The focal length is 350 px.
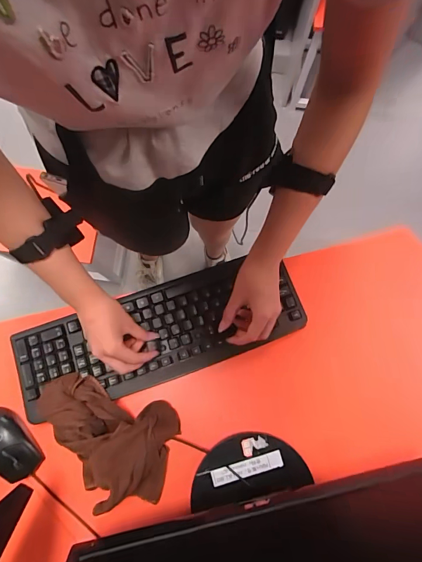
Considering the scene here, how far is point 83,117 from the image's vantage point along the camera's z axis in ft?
0.975

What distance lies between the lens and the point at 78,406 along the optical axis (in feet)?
1.545

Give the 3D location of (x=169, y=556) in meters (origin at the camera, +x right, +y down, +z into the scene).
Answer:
(-0.069, 0.454, 0.570)

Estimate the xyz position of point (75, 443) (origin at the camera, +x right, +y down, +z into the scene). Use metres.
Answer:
(-0.184, 0.220, 0.470)

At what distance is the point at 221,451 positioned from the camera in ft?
1.688

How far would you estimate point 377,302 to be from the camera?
28.72 inches

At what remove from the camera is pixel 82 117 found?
299 millimetres

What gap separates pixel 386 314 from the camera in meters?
0.707

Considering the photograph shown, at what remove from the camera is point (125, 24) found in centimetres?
22.1

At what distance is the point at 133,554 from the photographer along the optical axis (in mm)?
565

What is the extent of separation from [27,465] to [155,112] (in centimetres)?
51.4

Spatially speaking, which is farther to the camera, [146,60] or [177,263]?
[177,263]

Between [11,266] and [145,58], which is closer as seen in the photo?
[145,58]

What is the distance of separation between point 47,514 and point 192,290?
0.389m

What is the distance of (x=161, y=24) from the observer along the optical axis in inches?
9.05

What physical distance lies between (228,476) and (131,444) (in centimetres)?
15.5

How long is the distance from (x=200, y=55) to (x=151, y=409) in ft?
1.470

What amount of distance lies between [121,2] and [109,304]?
332 millimetres

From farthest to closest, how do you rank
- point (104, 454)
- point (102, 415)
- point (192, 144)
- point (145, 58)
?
point (102, 415), point (104, 454), point (192, 144), point (145, 58)

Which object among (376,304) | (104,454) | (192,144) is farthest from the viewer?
(376,304)

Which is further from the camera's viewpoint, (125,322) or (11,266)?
(11,266)

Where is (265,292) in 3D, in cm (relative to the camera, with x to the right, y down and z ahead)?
(6.9, 1.5, 44.0)

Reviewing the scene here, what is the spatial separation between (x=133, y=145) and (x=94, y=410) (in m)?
0.361
